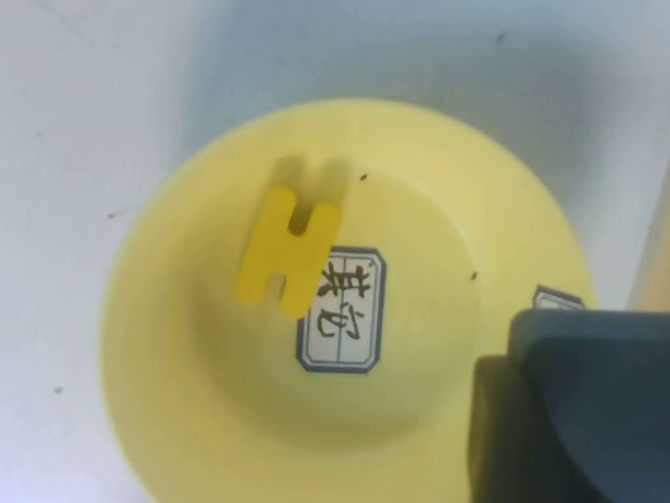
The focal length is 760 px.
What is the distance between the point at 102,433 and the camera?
0.233 meters

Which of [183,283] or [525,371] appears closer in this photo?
[525,371]

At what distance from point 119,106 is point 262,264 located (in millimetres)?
61

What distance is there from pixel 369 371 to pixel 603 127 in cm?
10.2

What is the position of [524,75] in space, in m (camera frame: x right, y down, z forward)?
(0.057, -0.053, 0.231)

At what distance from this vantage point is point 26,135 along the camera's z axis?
0.220 metres

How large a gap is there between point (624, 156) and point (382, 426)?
0.111 m

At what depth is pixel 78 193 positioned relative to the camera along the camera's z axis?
223 millimetres

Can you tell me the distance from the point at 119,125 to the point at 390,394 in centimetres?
11.3

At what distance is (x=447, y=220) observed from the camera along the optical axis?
22.6 cm

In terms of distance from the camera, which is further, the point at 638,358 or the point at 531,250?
the point at 531,250

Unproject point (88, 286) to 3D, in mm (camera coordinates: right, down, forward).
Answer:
(-73, 10, 227)

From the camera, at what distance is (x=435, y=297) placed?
0.231 m

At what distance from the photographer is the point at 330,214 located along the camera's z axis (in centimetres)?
21.6

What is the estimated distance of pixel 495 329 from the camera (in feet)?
0.745

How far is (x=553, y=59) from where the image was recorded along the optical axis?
23.1 centimetres

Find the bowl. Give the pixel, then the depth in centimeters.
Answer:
(194, 451), 20.9 centimeters
